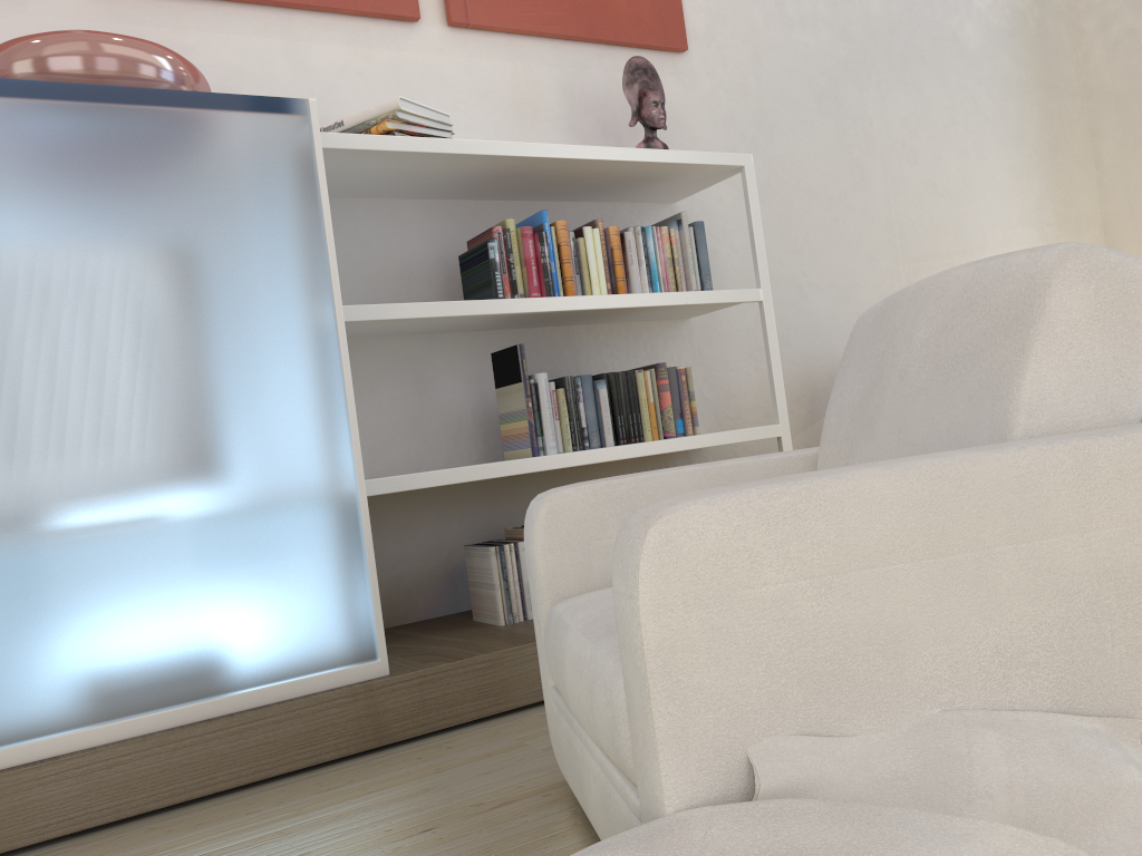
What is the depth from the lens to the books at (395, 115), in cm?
295.7
